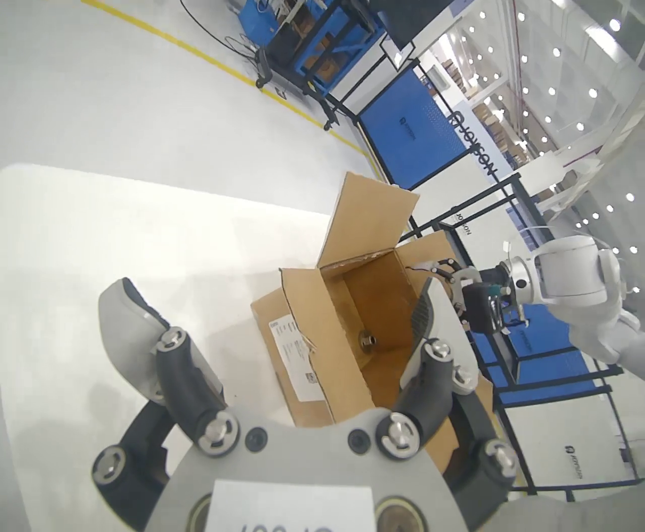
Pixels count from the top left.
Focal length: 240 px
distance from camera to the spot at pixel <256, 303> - 0.39 m
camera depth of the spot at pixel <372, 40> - 2.52 m
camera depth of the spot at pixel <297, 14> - 2.37 m
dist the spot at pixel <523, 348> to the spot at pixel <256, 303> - 3.05 m
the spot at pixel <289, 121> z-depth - 2.25 m
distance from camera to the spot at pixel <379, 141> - 3.41 m
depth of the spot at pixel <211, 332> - 0.35 m
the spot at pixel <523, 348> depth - 2.31 m
